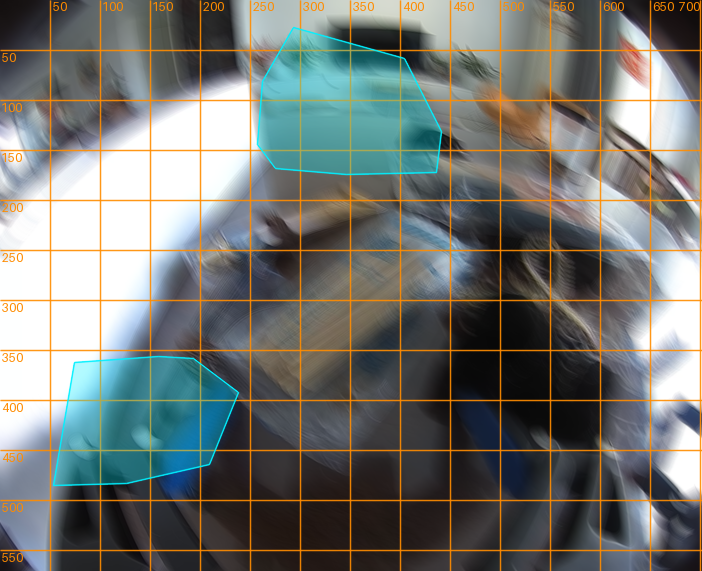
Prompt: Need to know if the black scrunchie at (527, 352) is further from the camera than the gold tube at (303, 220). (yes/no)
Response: no

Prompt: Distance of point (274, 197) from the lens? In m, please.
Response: 0.207

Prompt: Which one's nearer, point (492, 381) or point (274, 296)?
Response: point (492, 381)

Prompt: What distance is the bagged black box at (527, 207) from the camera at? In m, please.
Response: 0.124

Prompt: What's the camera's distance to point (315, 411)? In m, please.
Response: 0.091

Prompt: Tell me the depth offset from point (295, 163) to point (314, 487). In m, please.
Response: -0.156

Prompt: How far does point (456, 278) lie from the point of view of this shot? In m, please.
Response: 0.131

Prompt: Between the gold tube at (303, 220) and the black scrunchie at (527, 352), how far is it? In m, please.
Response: 0.142

